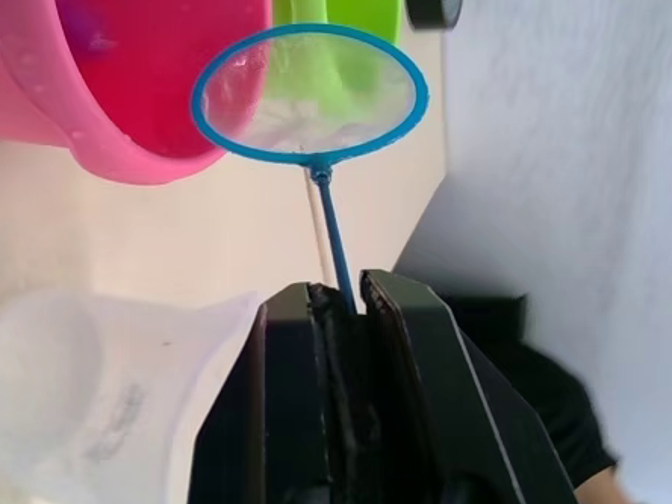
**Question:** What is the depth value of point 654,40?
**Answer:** 695 millimetres

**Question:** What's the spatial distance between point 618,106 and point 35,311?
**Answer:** 728 millimetres

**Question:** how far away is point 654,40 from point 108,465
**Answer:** 735 millimetres

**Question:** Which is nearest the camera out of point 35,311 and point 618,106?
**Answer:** point 35,311

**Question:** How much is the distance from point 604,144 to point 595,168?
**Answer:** 35 millimetres

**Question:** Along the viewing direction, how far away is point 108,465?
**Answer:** 181 millimetres

